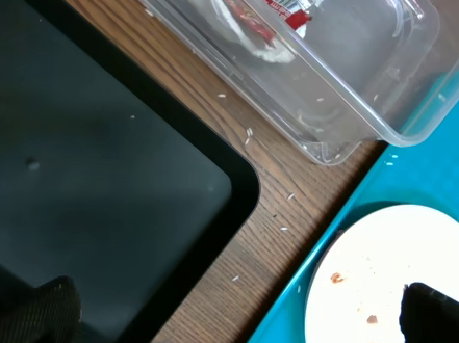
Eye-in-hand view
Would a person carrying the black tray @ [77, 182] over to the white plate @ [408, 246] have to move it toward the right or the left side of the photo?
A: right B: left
A: right
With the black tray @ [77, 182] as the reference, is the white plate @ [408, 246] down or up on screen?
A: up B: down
B: down
